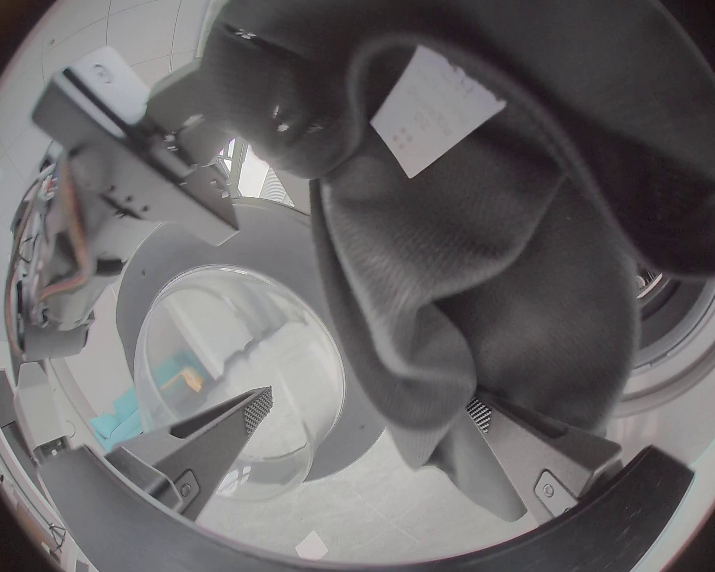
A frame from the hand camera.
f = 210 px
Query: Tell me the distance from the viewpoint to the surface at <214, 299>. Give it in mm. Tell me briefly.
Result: It's roughly 210 millimeters from the lens.
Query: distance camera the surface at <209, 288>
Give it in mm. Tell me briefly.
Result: Approximately 209 millimeters.
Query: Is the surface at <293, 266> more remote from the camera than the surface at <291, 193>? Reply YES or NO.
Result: NO
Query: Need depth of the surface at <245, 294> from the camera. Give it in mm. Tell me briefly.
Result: Close to 215 millimeters.
